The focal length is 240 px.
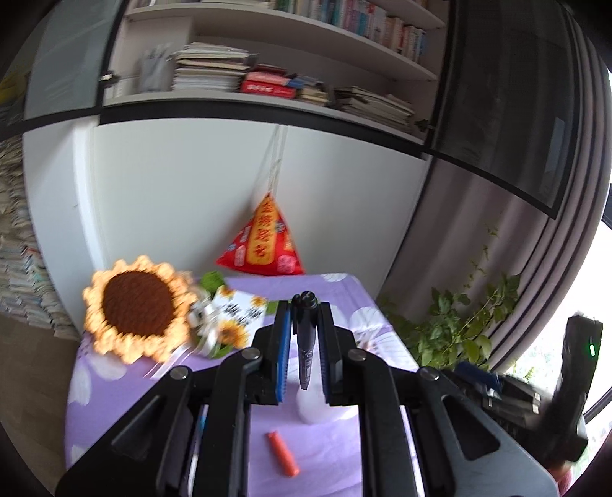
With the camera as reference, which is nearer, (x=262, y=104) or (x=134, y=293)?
(x=134, y=293)

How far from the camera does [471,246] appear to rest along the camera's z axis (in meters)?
0.647

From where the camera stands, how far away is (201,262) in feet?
2.125

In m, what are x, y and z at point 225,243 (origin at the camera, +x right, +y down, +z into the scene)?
(-0.234, -0.018, 0.643)

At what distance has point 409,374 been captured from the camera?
0.069 meters

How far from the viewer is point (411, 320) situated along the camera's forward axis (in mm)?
905

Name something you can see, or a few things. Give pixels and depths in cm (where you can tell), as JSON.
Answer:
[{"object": "red pyramid bag", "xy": [264, 240], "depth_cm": 53.7}, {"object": "purple flowered tablecloth", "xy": [121, 396]}, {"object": "translucent white cup", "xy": [314, 405], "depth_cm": 22.5}, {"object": "crocheted sunflower", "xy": [138, 306], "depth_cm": 26.2}, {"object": "sunflower card", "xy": [233, 317], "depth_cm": 35.1}, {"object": "black marker pen", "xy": [306, 344], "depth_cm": 12.2}]

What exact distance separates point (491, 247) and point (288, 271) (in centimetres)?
61.8

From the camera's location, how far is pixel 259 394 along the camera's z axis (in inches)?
2.67

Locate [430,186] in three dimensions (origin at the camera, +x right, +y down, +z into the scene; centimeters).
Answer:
(48.4, -25.0, 81.3)

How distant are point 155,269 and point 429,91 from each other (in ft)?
3.195

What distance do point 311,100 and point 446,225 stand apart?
0.628 m

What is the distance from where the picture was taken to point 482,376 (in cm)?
15.8

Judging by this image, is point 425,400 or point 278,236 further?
point 278,236

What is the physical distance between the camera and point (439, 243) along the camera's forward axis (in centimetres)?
78.2

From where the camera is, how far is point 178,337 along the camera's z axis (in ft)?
0.960

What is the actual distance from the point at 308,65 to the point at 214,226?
0.693 meters

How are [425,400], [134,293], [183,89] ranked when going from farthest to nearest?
1. [183,89]
2. [134,293]
3. [425,400]
